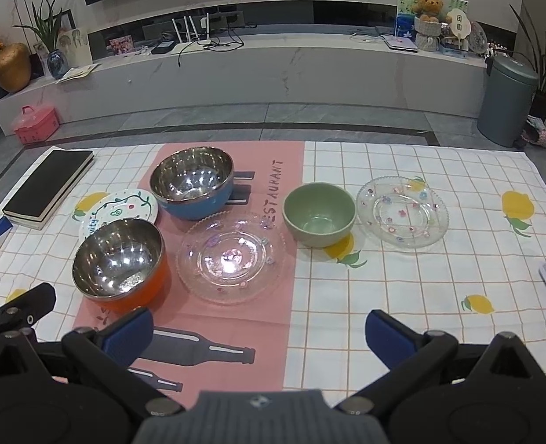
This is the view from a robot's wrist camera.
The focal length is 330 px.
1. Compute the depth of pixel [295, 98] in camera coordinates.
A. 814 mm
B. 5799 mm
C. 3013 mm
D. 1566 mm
D
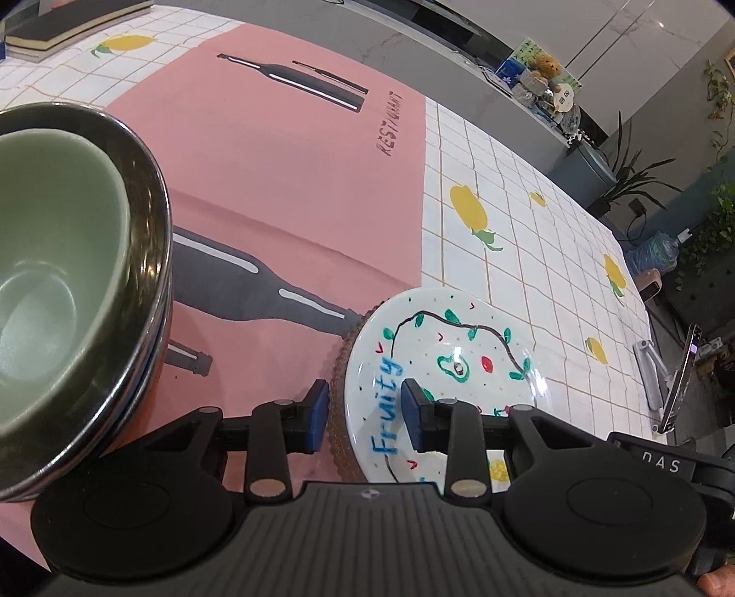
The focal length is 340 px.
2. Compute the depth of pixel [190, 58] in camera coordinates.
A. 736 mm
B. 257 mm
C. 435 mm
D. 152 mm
B
